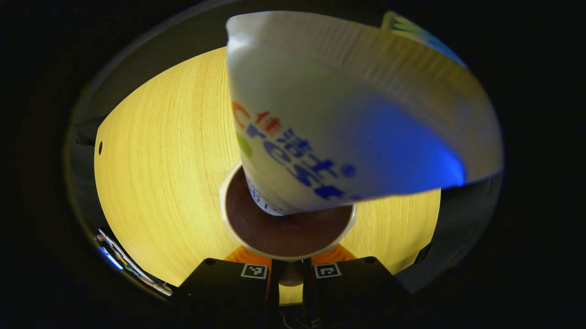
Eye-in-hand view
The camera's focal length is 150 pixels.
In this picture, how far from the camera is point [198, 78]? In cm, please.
22.4
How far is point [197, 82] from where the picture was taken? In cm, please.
22.6
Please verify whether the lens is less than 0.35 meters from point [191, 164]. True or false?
true
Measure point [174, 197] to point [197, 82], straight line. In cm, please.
28.3
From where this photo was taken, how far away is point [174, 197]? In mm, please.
194
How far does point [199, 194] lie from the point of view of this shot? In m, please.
0.208
